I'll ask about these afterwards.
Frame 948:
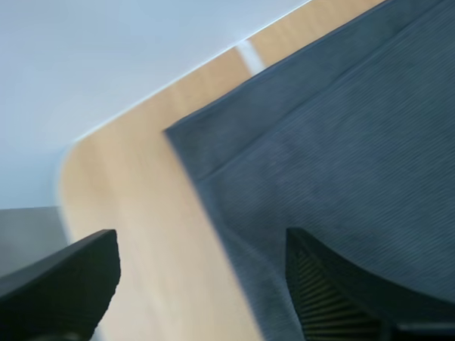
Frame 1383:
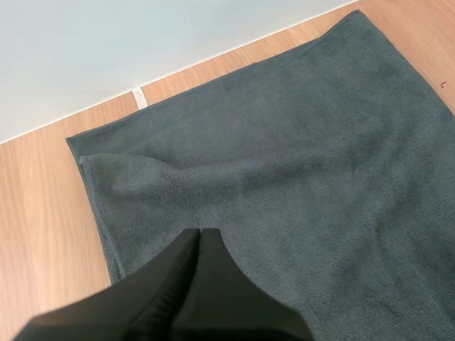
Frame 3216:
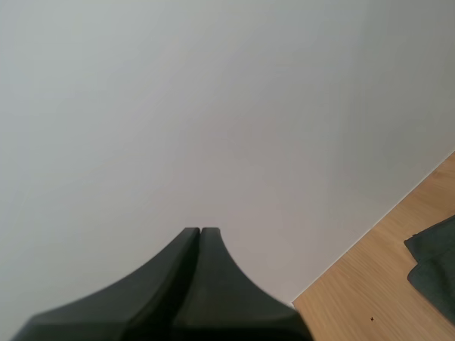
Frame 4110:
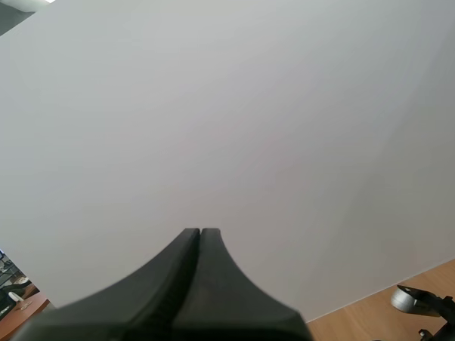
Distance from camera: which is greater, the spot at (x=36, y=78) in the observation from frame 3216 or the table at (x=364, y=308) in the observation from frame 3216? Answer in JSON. {"value": "table at (x=364, y=308) in the observation from frame 3216"}
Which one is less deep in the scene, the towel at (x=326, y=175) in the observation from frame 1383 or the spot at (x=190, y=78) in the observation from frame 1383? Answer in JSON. {"value": "towel at (x=326, y=175) in the observation from frame 1383"}
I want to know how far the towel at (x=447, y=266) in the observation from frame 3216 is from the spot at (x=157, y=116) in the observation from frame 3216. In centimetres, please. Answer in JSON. {"value_cm": 41.4}
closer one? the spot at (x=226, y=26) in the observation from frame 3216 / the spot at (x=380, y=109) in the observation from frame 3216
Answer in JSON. {"value": "spot at (x=226, y=26) in the observation from frame 3216"}
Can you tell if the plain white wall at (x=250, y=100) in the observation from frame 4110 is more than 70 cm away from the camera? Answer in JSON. {"value": false}
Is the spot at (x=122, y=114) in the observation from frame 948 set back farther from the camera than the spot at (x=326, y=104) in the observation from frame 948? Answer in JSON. {"value": true}
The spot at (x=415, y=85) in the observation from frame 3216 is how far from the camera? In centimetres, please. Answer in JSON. {"value_cm": 41.1}
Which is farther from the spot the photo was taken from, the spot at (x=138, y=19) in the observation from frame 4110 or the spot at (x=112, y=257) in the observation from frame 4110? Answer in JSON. {"value": "spot at (x=112, y=257) in the observation from frame 4110"}
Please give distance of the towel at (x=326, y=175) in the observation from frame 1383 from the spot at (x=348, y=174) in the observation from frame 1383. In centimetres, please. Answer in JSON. {"value_cm": 2.2}
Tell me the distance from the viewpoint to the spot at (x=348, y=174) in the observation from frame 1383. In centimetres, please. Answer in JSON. {"value_cm": 28.9}
